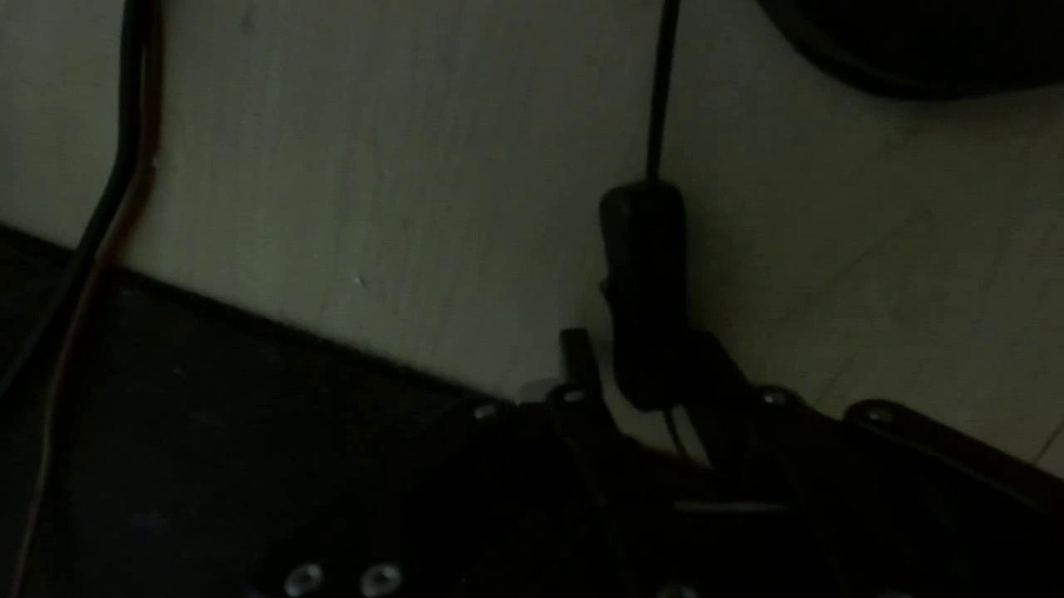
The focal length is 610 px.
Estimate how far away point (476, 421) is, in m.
0.115
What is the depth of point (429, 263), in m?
0.164
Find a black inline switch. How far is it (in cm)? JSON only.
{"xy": [641, 208], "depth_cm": 14.3}
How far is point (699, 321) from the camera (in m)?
0.168
